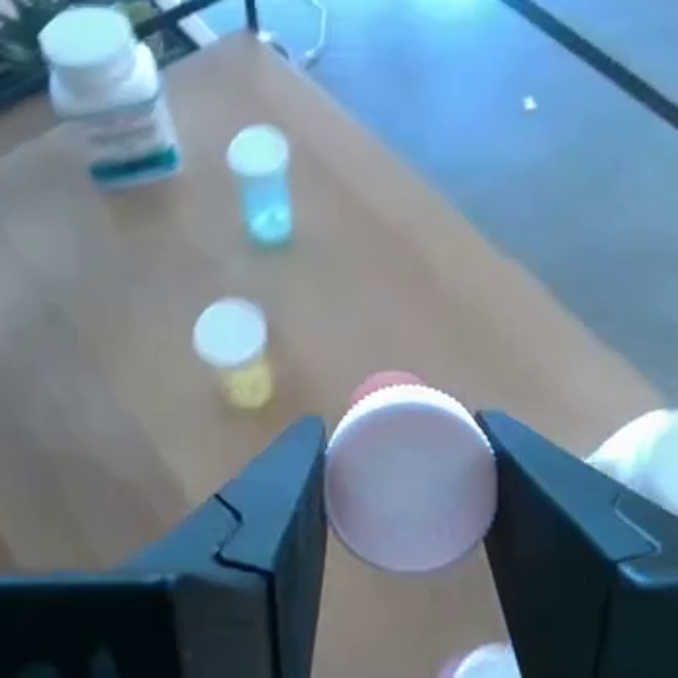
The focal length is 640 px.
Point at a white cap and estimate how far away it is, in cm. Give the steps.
Pixel: (408, 457)
Edges: (411, 387), (411, 571)
Size in the image = 571 - 387 = 184 px
Real size ≈ 2.6 cm
Depth = focal length · real size / size in the image = 640 · 2.6 / 184 = 9.0 cm
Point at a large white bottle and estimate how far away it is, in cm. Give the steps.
Pixel: (108, 102)
Edges: (55, 110), (159, 81)
Size in the image = √((159 - 55)² + (110 - 81)²) = 108 px
Real size ≈ 5.0 cm
Depth = focal length · real size / size in the image = 640 · 5.0 / 108 = 29.6 cm
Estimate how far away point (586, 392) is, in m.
0.30
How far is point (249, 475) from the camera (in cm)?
8.0
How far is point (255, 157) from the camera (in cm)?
27.4
